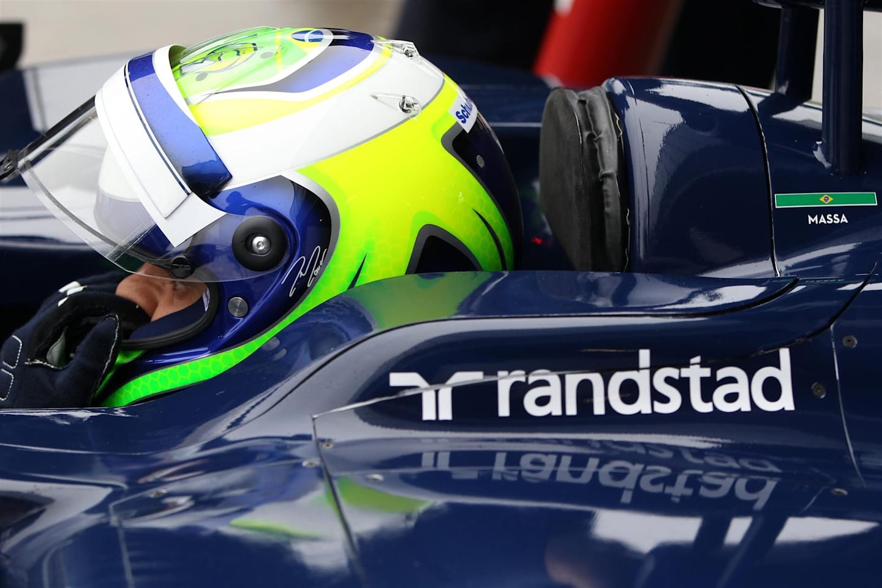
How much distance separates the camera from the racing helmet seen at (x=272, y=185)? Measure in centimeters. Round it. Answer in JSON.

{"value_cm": 108}

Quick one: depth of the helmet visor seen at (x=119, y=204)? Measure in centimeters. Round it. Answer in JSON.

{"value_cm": 110}

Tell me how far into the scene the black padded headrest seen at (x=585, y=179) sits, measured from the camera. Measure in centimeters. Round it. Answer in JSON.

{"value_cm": 113}

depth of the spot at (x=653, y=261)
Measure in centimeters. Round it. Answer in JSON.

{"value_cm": 110}

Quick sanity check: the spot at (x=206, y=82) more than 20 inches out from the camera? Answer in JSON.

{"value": true}

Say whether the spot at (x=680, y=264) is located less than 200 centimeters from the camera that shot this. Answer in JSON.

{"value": true}

